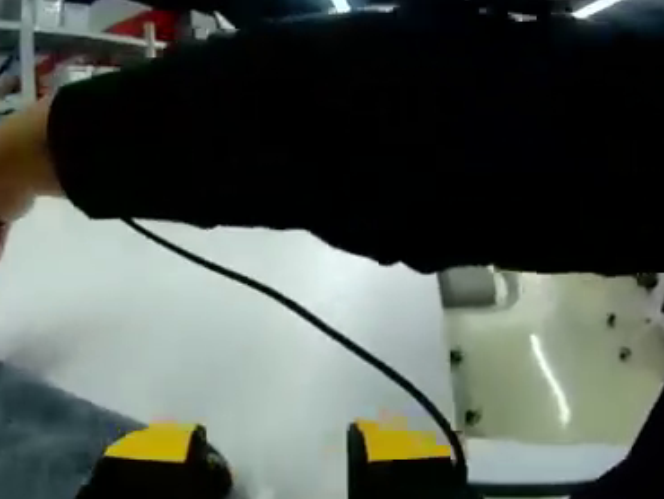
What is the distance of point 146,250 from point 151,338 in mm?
233

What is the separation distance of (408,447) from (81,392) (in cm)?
21.5

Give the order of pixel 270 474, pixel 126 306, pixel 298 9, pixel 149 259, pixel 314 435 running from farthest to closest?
pixel 298 9 → pixel 149 259 → pixel 126 306 → pixel 314 435 → pixel 270 474

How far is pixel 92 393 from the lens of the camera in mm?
197

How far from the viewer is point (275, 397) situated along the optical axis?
0.212 meters

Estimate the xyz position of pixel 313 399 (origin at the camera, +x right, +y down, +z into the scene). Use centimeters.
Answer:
(-0.9, 8.8, 21.3)

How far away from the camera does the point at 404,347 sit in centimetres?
26.3

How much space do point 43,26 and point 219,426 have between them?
319.8 centimetres

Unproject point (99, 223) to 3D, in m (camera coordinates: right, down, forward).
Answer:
(-0.426, -0.051, 0.608)

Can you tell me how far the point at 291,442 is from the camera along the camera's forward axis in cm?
18.0

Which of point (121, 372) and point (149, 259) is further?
point (149, 259)

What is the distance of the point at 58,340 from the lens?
251mm

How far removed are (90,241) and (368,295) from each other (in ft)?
1.444

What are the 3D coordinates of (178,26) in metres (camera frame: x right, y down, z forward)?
(-2.065, -3.247, 4.460)

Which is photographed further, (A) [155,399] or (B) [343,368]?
(B) [343,368]

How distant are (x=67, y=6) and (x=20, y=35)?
0.702m

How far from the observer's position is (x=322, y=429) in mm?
189

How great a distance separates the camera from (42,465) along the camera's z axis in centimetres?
12.0

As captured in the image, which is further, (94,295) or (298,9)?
(298,9)

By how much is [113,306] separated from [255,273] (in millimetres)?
148

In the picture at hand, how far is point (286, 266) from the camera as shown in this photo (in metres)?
0.406

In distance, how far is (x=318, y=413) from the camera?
7.90 inches

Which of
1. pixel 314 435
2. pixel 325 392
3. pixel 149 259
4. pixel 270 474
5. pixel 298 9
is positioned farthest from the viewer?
pixel 298 9
